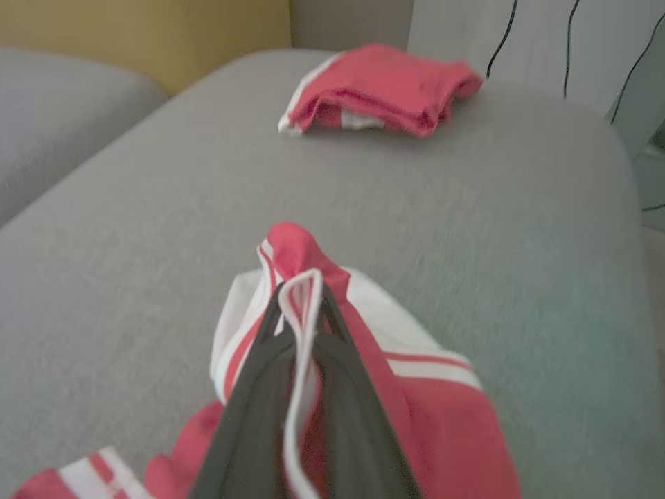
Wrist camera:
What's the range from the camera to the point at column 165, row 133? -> Depth: 31.8 cm.
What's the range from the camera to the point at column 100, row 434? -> Depth: 14.5 cm.
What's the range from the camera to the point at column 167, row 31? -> Depth: 49.8 cm.
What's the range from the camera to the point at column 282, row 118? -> Depth: 30.5 cm.
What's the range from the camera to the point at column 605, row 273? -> Depth: 24.4 cm.
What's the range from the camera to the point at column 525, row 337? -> Depth: 20.4 cm.
